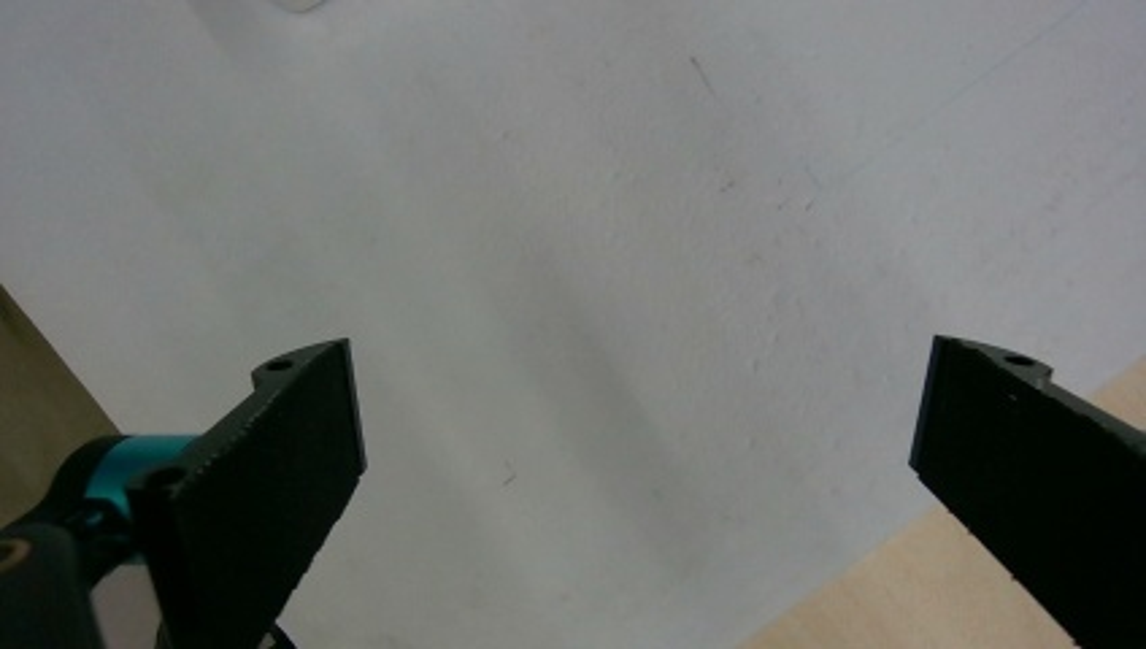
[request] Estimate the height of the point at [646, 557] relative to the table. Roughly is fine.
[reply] Its height is 0 centimeters.
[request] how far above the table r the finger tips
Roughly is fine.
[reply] The tips are 9 centimeters up.
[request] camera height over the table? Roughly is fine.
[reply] It's 20 centimeters up.
